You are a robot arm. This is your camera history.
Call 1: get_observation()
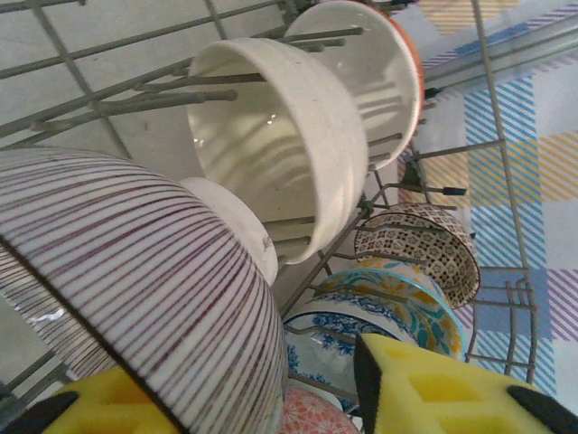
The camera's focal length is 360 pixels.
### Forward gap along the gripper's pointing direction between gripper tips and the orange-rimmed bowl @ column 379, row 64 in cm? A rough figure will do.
21

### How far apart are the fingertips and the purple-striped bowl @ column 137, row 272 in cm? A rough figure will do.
5

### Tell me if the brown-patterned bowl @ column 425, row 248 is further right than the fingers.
Yes

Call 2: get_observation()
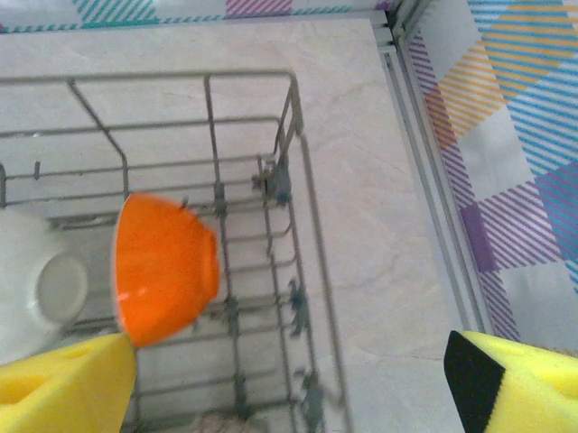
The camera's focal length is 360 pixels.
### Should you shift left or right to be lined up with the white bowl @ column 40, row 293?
left

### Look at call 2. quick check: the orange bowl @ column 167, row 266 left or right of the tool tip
left

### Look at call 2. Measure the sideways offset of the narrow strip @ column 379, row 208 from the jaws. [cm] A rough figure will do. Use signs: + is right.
11

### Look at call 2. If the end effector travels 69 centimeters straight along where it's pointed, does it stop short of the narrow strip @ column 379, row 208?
No

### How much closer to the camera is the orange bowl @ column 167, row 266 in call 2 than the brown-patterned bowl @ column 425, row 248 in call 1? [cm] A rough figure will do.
8

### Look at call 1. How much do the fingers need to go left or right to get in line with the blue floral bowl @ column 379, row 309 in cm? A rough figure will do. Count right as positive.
7

